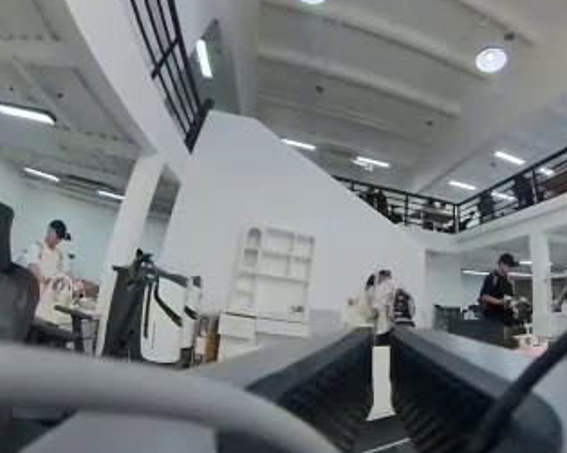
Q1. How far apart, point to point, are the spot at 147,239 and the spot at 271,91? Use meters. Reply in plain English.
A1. Roughly 4.74m in a straight line.

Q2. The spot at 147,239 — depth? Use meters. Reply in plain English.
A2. That's 6.23m.

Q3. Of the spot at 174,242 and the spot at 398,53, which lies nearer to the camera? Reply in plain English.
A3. Looks like the spot at 174,242.

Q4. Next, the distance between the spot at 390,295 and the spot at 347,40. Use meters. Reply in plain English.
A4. That's roughly 5.20m.

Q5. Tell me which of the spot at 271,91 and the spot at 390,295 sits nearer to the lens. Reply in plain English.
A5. That's the spot at 390,295.

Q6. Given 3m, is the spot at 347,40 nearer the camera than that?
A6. no

